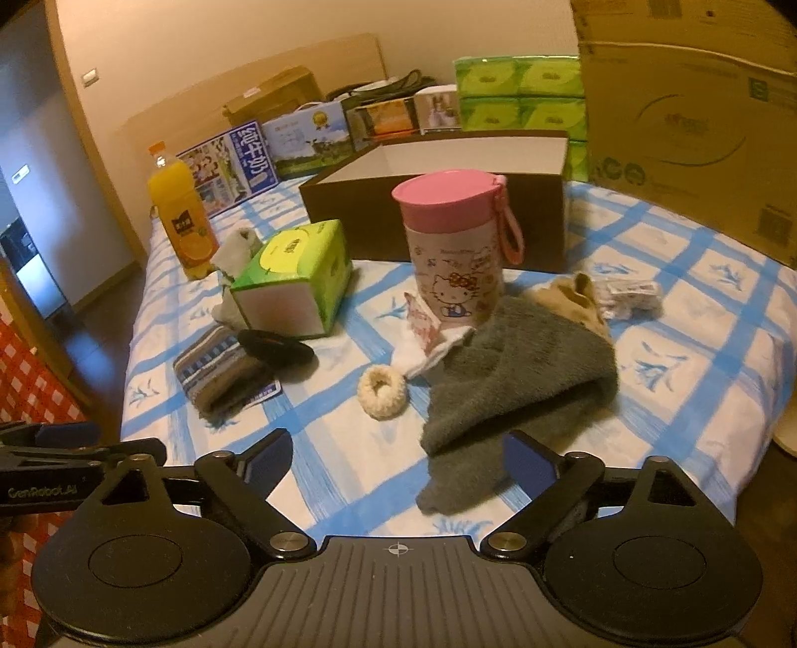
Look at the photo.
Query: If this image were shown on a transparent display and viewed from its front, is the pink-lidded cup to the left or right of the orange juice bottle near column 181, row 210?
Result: right
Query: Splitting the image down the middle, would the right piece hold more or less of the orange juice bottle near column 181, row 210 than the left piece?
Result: less
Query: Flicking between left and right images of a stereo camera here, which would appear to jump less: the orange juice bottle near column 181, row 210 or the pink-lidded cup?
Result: the orange juice bottle
